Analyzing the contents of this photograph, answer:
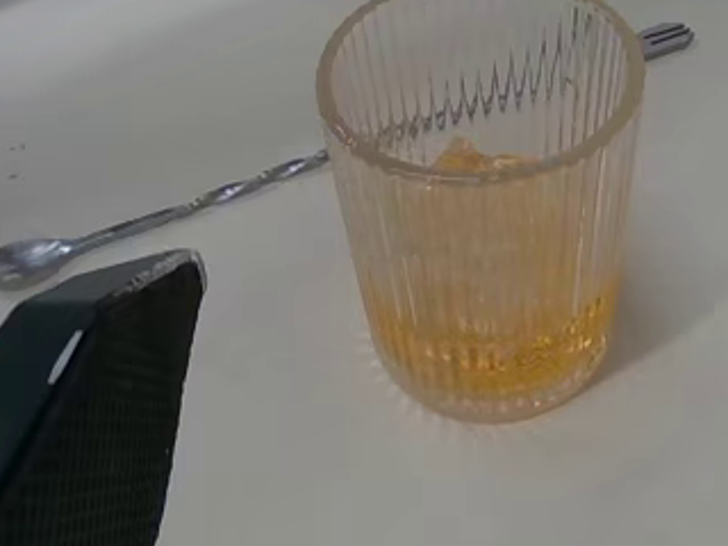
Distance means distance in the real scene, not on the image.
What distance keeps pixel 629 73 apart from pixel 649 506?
106 mm

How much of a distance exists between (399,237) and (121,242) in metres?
0.13

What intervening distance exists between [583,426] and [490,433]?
0.079 ft

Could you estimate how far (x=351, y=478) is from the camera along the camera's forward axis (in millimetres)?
229

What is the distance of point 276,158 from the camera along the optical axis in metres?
0.30

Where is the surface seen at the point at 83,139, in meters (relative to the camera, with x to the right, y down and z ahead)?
(-0.098, -0.047, 0.315)

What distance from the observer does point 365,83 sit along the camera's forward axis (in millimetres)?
200

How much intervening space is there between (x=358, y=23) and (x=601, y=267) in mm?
76

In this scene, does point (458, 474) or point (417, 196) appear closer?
point (417, 196)

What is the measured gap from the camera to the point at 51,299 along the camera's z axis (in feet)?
0.26

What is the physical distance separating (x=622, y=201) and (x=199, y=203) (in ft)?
0.49

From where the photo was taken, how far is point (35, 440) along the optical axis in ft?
0.21

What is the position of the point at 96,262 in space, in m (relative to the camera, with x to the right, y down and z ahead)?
(-0.081, -0.004, 0.279)

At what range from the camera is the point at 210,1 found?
0.36 metres

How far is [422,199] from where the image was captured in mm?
167

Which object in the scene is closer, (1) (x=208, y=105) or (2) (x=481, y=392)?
(2) (x=481, y=392)

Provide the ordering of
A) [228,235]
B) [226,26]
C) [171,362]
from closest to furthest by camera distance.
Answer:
[171,362]
[228,235]
[226,26]

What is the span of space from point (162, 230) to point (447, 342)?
0.390ft

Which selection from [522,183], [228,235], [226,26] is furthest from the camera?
[226,26]

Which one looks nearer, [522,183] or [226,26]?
[522,183]

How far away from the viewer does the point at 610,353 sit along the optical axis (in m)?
0.24

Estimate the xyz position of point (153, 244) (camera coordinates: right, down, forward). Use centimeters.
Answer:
(-6.5, -0.9, 28.1)

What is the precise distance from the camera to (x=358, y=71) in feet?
0.65
